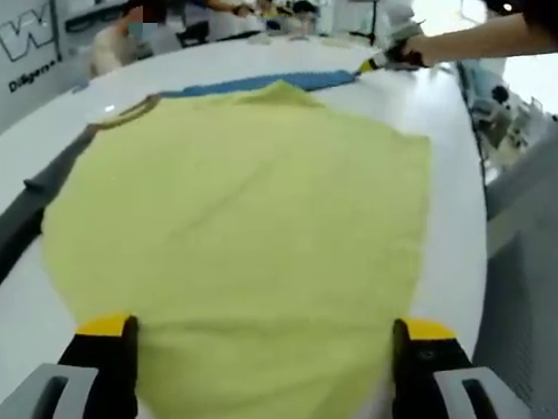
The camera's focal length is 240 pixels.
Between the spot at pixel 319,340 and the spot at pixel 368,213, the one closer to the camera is the spot at pixel 319,340.
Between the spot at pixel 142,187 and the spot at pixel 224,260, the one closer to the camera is the spot at pixel 224,260.
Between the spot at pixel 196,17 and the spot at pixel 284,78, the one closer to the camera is the spot at pixel 284,78.
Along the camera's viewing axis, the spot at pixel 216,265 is 14.1 cm out.
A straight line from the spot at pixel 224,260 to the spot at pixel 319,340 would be 7.3 cm long.
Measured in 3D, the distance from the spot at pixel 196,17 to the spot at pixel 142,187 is 303.9 cm.
